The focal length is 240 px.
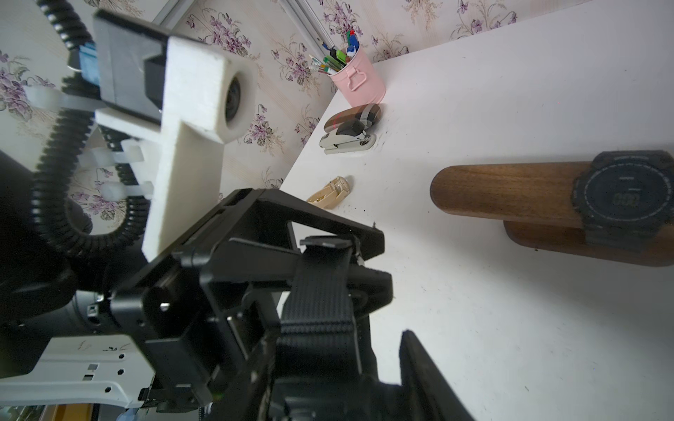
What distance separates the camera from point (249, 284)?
3.89 inches

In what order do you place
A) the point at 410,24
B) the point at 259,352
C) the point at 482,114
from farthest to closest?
the point at 410,24, the point at 482,114, the point at 259,352

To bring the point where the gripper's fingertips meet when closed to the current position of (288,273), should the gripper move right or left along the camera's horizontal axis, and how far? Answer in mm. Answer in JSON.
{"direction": "left", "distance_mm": 22}

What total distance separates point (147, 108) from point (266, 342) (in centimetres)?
9.3

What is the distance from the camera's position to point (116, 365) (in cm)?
31.3

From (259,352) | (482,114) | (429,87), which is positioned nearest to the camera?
(259,352)

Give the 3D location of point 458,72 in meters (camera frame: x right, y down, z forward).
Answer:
(0.226, -0.240, 0.446)

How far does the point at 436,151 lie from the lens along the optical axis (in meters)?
0.397

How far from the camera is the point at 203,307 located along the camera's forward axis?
0.104m

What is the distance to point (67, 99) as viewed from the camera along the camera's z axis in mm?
98

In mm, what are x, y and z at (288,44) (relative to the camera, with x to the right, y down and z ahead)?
(-146, -443, 680)

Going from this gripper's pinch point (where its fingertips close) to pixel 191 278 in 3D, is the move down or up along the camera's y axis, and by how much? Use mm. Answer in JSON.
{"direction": "up", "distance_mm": 24}

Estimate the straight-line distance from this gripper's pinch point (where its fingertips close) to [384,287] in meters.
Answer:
0.031

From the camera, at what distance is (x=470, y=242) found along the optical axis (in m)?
0.300

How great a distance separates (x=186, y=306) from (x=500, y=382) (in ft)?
0.917

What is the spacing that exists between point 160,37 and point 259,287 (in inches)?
3.57

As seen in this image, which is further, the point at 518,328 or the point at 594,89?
the point at 594,89

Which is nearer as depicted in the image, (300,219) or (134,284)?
(134,284)

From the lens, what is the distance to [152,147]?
0.328 feet

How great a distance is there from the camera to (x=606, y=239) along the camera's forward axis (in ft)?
0.559

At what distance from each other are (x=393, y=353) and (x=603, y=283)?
8.57 inches

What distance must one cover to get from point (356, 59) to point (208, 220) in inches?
19.17

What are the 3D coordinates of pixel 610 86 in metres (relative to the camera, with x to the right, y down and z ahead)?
(0.324, -0.137, 0.281)

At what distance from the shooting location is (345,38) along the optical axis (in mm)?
686

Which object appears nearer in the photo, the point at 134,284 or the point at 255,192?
the point at 134,284

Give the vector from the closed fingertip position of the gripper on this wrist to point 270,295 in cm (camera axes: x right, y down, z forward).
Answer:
(-3.2, -1.3, 1.4)

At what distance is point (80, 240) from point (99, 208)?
0.545 metres
